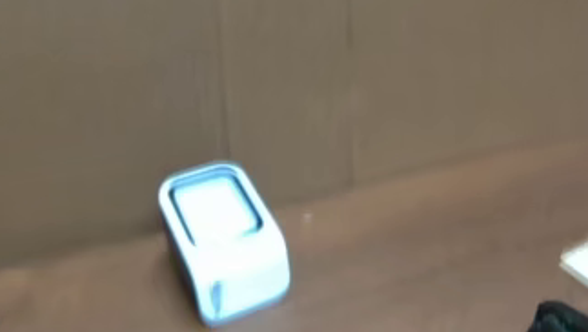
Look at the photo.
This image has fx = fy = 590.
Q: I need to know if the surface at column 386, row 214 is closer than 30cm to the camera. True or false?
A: False
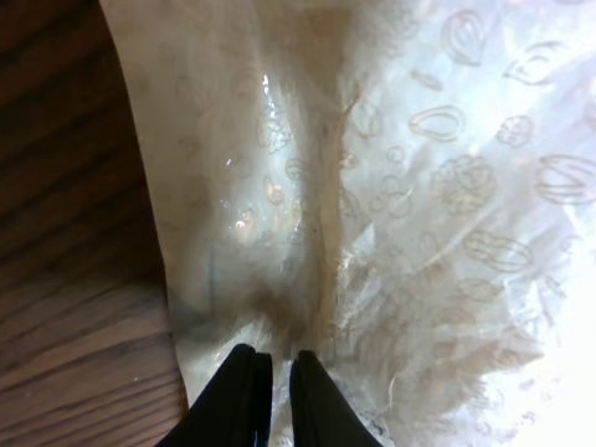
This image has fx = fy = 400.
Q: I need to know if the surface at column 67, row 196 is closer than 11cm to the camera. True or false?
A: True
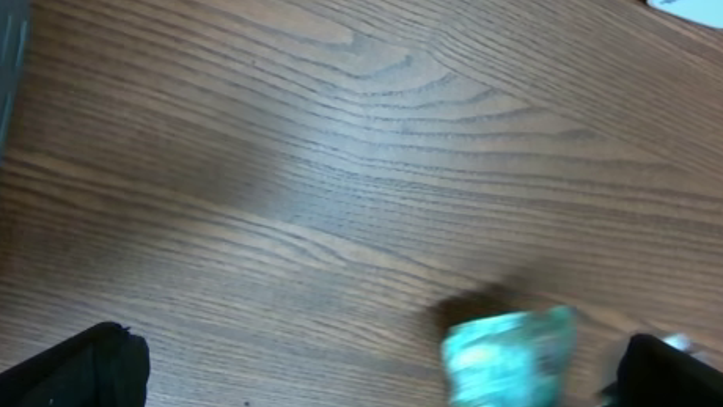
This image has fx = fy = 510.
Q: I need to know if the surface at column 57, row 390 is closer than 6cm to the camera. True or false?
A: False
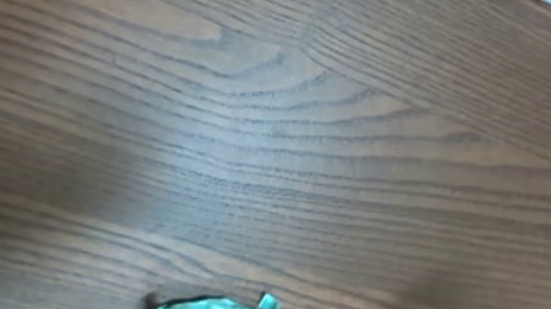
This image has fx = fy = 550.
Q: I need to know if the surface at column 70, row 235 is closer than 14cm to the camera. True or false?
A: False
